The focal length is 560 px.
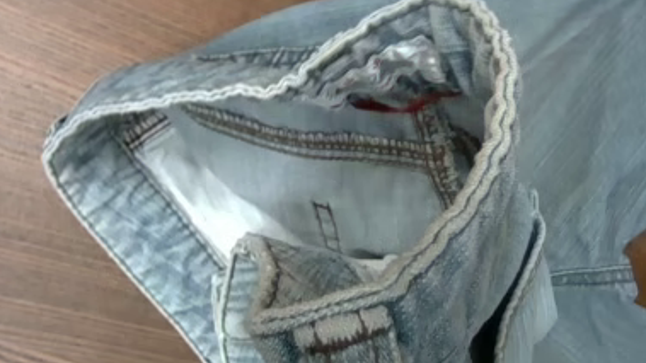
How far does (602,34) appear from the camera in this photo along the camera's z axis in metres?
0.334

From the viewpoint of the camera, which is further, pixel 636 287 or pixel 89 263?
pixel 636 287

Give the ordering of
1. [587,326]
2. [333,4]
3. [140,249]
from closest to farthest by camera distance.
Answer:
[140,249] → [333,4] → [587,326]

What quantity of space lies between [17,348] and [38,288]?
0.031 m

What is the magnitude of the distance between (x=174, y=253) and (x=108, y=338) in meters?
0.059

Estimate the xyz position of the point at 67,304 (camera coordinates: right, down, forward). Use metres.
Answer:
(-0.128, 0.062, 0.285)

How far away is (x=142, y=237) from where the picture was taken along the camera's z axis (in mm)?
275

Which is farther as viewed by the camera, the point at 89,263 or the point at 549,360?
the point at 549,360

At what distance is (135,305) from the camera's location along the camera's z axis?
0.290 m

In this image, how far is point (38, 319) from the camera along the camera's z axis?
28.3cm

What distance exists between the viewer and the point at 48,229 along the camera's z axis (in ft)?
0.938

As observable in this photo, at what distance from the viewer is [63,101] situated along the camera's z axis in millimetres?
291

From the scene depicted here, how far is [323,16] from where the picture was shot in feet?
0.997

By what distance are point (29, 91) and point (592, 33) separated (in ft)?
1.039

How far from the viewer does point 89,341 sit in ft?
0.938

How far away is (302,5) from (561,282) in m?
0.224

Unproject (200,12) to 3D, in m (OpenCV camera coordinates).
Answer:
(-0.064, -0.089, 0.305)
